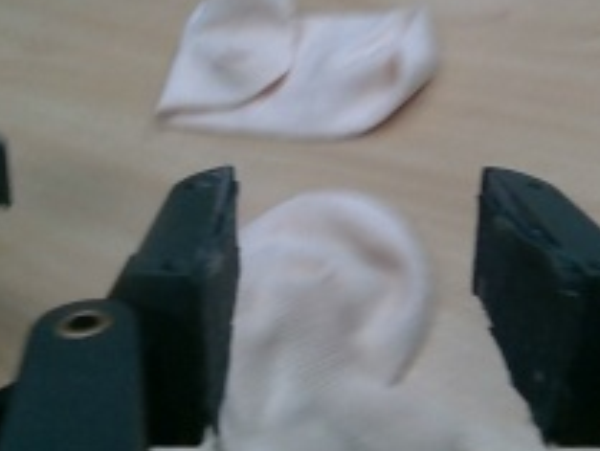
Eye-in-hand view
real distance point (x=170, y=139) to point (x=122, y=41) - 9.6 cm
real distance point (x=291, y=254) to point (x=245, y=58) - 10.3 cm
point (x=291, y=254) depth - 21.4 cm
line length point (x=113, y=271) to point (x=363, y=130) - 10.8 cm
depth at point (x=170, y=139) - 27.0 cm
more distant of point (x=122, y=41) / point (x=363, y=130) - point (x=122, y=41)
